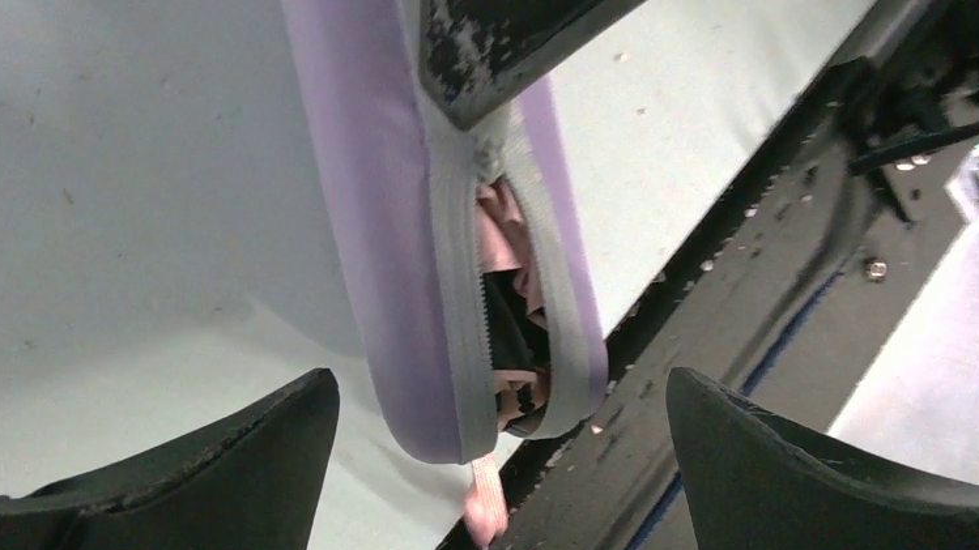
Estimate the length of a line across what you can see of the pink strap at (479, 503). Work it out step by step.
Real size ≈ 1.6 cm
Endpoints: (463, 507), (504, 498)
Size in pixels = sqrt((504 - 463)^2 + (507 - 498)^2) = 42 px
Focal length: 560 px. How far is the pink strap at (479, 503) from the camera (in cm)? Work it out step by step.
Distance from the camera = focal length * real size / size in pixels = 560 * 1.6 / 42 = 21.3 cm
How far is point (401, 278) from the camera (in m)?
0.115
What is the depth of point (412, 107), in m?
0.107
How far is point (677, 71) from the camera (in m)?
0.222
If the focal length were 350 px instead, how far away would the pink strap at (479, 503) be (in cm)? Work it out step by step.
Distance from the camera = focal length * real size / size in pixels = 350 * 1.6 / 42 = 13.3 cm
